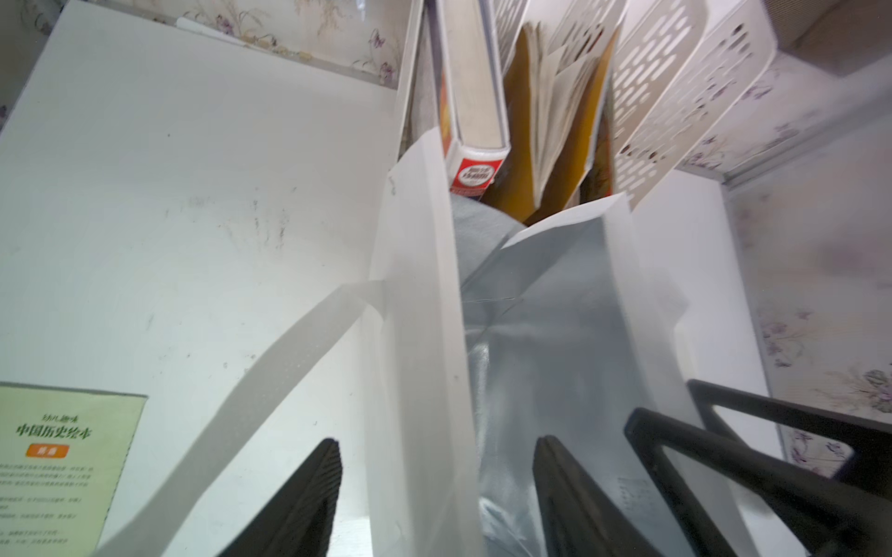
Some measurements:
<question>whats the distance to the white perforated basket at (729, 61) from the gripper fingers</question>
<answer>Around 449 mm to the white perforated basket at (729, 61).</answer>
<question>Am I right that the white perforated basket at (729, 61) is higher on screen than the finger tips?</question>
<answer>Yes.</answer>
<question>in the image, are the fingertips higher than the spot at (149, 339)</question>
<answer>No.</answer>
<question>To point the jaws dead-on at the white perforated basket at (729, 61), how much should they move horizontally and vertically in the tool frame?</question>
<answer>In the end effector's frame, pointing the fingers straight at the white perforated basket at (729, 61) calls for a shift of 295 mm right and 127 mm up.</answer>
